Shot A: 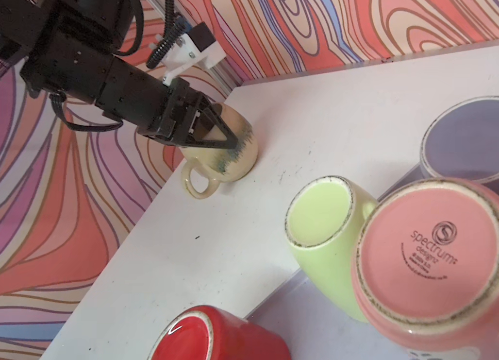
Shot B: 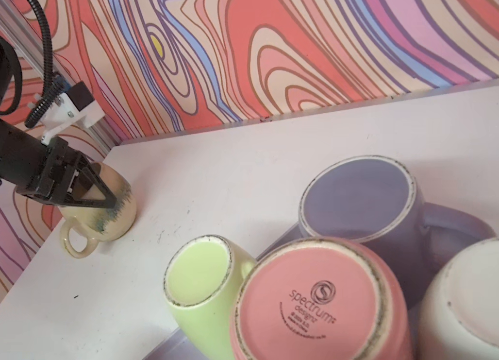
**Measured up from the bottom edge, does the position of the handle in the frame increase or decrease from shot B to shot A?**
Increase

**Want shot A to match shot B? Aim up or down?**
Up

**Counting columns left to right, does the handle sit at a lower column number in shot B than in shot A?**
Yes

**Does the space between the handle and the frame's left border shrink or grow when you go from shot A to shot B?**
Shrink

